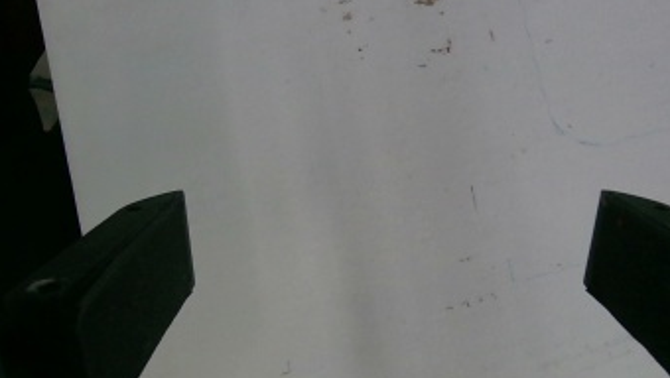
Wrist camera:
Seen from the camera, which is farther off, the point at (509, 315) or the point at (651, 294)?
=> point at (509, 315)
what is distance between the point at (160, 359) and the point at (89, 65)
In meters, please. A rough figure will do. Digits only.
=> 0.18
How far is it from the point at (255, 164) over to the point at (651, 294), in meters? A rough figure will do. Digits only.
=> 0.22
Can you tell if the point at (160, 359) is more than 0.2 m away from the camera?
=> Yes.
